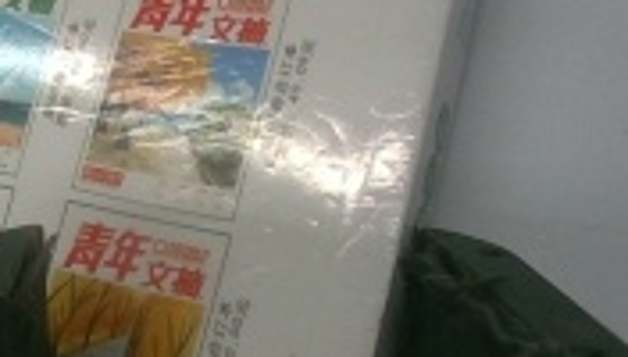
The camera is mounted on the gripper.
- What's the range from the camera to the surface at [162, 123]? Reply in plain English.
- Maybe 11.0 cm.
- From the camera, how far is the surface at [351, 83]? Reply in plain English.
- Maybe 11.6 cm.
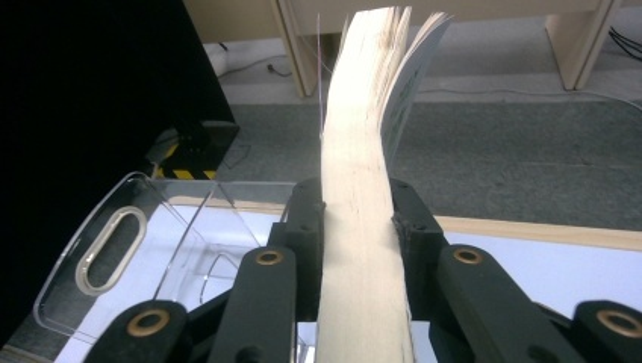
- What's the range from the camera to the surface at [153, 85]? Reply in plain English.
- Maybe 131.3 cm.
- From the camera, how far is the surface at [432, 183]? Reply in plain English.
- Maybe 120.3 cm.
